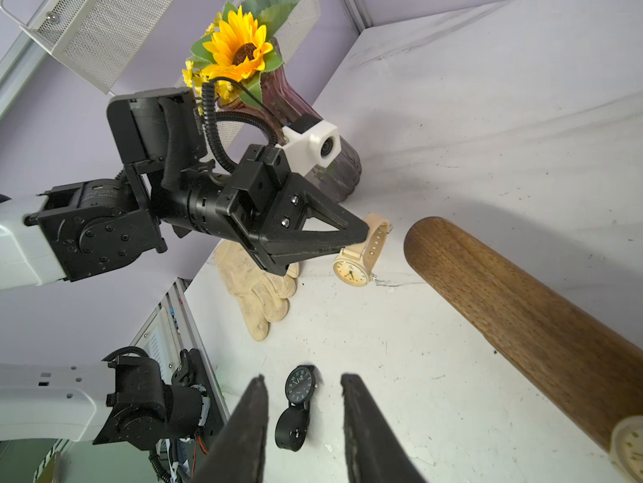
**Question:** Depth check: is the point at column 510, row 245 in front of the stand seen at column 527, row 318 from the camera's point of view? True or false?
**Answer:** False

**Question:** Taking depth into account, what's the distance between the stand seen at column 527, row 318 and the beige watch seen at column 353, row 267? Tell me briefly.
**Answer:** Estimated: 11.4 cm.

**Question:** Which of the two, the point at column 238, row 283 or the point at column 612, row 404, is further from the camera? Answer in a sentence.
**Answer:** I think the point at column 238, row 283.

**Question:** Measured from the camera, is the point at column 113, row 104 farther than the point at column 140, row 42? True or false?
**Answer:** False

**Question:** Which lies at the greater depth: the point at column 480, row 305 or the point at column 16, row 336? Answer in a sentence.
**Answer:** The more distant is the point at column 16, row 336.

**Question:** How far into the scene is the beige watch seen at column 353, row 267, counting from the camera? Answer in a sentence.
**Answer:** Its depth is about 21.0 cm.

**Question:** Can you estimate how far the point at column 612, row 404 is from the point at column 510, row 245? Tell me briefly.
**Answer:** Close to 15.5 cm.

